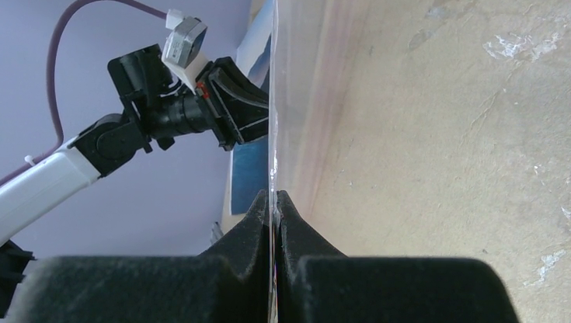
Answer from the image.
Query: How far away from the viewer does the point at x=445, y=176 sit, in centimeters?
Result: 25.0 cm
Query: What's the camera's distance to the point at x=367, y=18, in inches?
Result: 13.8 in
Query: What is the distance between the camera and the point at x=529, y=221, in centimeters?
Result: 19.6 cm
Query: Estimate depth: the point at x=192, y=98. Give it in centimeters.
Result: 40.9 cm
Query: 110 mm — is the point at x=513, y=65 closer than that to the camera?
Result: No
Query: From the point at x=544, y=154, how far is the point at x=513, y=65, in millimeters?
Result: 60 mm
